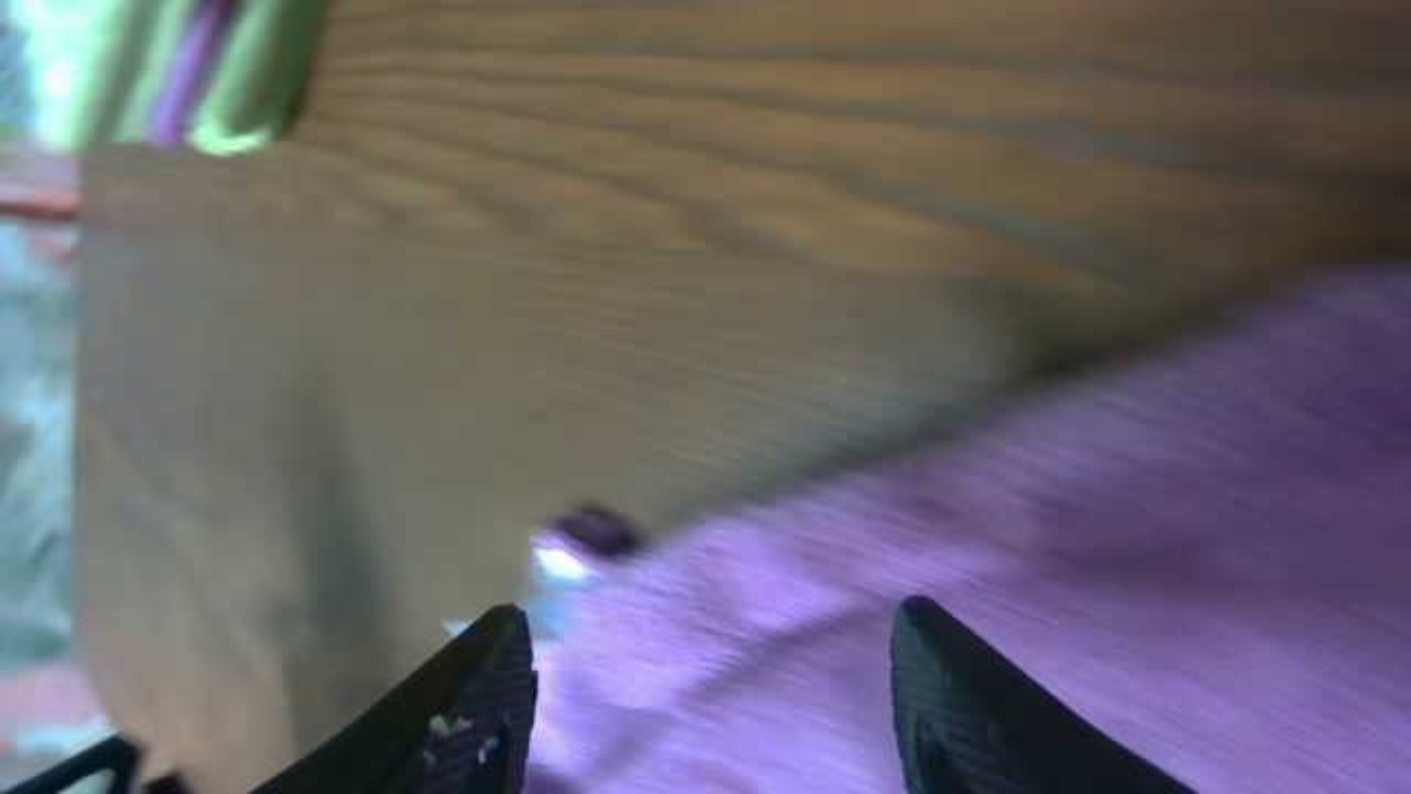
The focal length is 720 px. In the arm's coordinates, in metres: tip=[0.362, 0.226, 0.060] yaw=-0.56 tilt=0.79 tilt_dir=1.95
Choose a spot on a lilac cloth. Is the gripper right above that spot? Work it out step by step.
Lilac cloth: at (1158, 530)
Going straight down, the gripper lands at: (912, 564)
Error right in the image ≈ 0.044 m
Error up in the image ≈ 0.011 m
Image right, in the arm's axes = (cos(yaw), sin(yaw)) = (cos(-0.56), sin(-0.56)) = (0.847, -0.531)
Image up, in the arm's axes = (-sin(yaw), cos(yaw)) = (0.531, 0.847)
Move = error right × image right + error up × image up = 0.044 × (0.847, -0.531) + 0.011 × (0.531, 0.847) = (0.043, -0.014) m
Goal = tip + move = (0.362, 0.226) + (0.043, -0.014) = (0.405, 0.212) m
Length of the move = √(0.043² + (-0.014)²) = 0.045 m
Lined up (within 0.02 m)? 0.045 ≥ 0.02, so no
